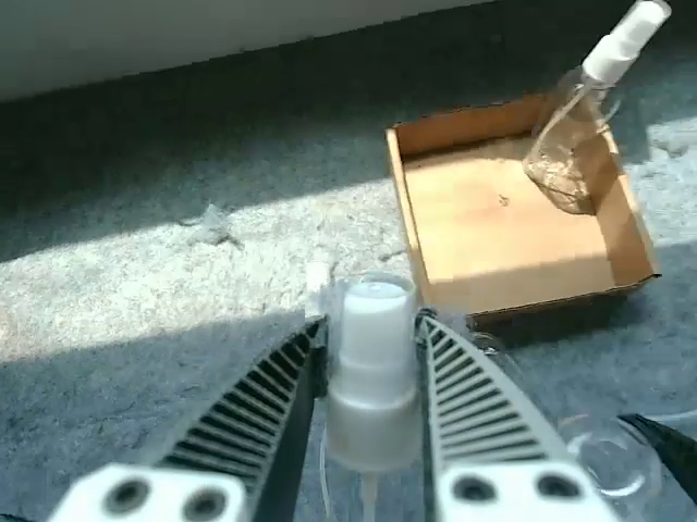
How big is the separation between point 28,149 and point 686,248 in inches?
21.24

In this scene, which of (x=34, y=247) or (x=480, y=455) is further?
(x=34, y=247)

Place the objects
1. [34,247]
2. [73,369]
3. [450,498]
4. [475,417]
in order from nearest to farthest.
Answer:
1. [450,498]
2. [475,417]
3. [73,369]
4. [34,247]

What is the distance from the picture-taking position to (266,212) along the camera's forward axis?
1.298ft

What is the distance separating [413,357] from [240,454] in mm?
54

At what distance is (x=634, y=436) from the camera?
0.321 m

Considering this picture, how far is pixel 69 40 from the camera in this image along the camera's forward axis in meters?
0.403

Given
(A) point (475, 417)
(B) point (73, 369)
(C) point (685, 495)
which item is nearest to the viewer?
(A) point (475, 417)

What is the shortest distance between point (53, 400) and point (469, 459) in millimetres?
368

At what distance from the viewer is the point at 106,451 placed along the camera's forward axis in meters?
0.344

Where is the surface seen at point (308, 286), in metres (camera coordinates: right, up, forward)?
(-0.030, -0.019, 0.373)

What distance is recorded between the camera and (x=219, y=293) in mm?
377

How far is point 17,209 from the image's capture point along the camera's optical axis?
1.359 ft

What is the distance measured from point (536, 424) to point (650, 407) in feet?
0.973

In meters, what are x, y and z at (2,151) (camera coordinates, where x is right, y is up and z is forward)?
(-0.305, 0.097, 0.434)

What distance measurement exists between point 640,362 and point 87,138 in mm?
472

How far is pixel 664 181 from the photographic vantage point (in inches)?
14.87

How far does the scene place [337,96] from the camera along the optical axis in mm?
426

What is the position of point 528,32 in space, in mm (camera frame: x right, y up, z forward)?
(158, 201, 431)

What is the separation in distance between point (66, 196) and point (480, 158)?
0.344m

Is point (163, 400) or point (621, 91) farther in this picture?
point (621, 91)

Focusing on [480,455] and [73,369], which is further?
[73,369]

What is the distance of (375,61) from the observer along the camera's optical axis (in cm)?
43.3
